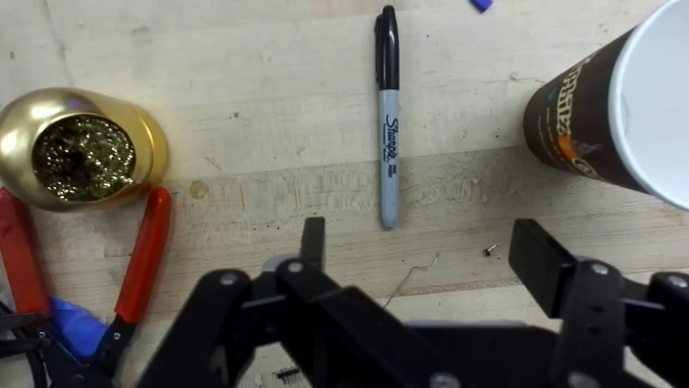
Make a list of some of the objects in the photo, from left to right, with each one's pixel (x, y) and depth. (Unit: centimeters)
1. red handled wire stripper: [26, 279]; 24.9 cm
2. blue plastic piece: [82, 333]; 26.3 cm
3. black sharpie marker: [387, 40]; 24.2 cm
4. brown paper cup: [617, 116]; 14.9 cm

